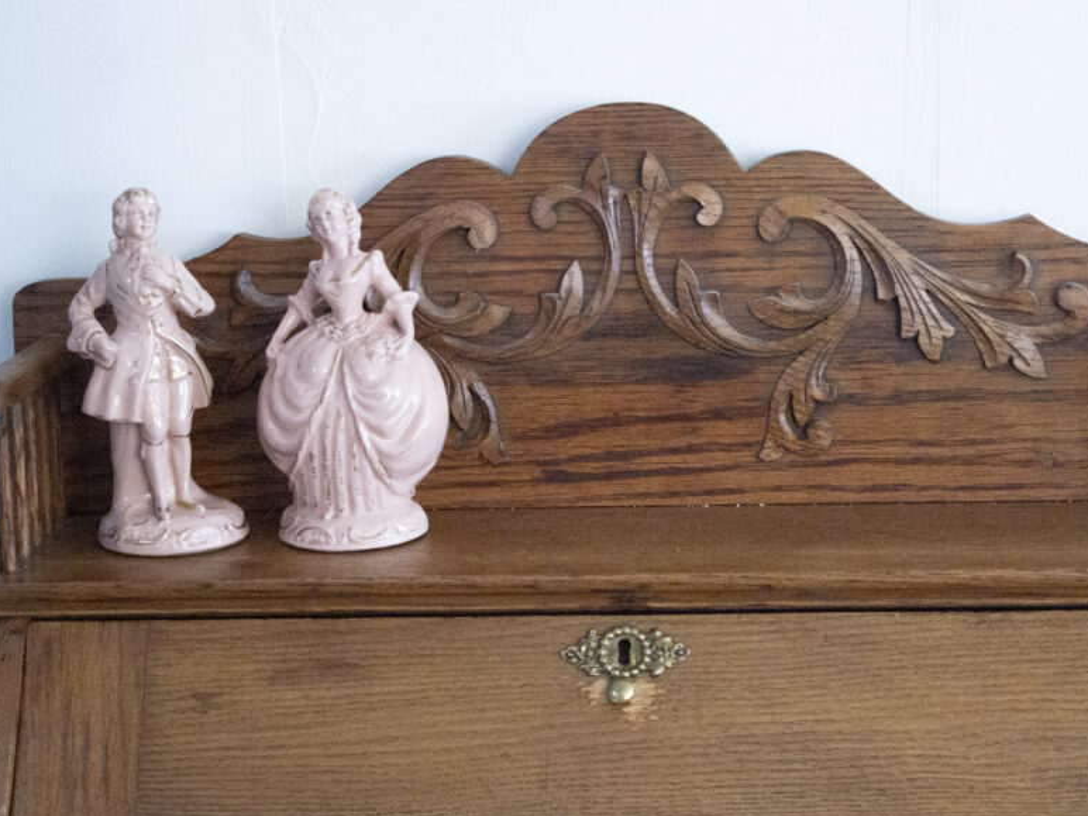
[request] Please give distance of the ornate scroll carving seen at column 701, row 305 from the surface at column 527, row 584. Use m. Answer in a sentence.
[reply] From the ornate scroll carving seen at column 701, row 305 to the surface at column 527, row 584 it is 0.22 m.
[request] Could you estimate how far the ornate scroll carving seen at column 701, row 305 is from the camera (m)? Answer in a sentence.
[reply] From the viewpoint of this photo, the ornate scroll carving seen at column 701, row 305 is 1.37 m away.
[request] I'd like the distance from the camera to the carved wooden backsplash seen at column 734, row 338. Use m. Answer in a sentence.
[reply] The camera sees the carved wooden backsplash seen at column 734, row 338 at a depth of 1.37 m.
[request] Compute the depth of the surface at column 630, row 719 in camera coordinates. Use m. Answer in a sentence.
[reply] In this image, the depth of the surface at column 630, row 719 is roughly 1.27 m.
[request] Distance of the carved wooden backsplash seen at column 734, row 338 relative to the porcelain figurine seen at column 148, row 389 (m)? Answer in a sentence.
[reply] The Euclidean distance from the porcelain figurine seen at column 148, row 389 to the carved wooden backsplash seen at column 734, row 338 measures 0.34 m.
